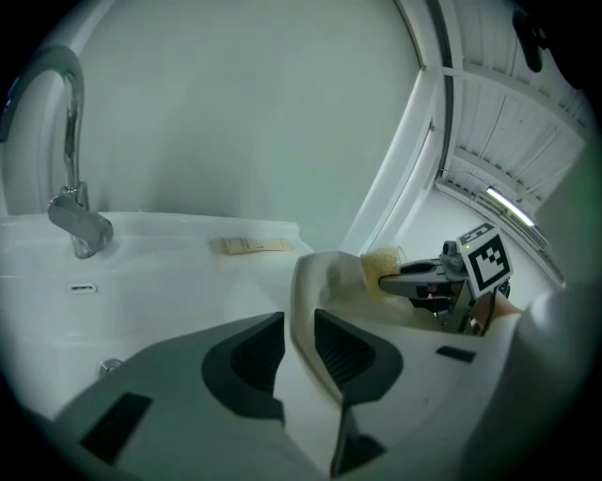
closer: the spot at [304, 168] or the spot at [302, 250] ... the spot at [302, 250]
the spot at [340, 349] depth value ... 3 inches
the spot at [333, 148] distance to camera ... 22 inches
